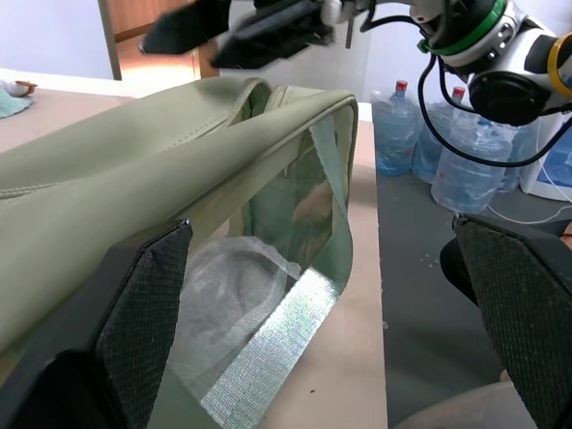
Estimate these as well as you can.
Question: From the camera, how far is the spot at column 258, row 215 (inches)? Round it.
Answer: 10

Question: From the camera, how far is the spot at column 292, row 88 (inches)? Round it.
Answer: 8

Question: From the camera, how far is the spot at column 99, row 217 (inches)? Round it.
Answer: 4

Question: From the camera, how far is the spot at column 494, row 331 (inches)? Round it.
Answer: 3

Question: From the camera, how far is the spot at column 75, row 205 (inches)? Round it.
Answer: 4

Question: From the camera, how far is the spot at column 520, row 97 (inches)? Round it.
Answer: 12

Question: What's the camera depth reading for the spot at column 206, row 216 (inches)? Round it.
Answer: 5

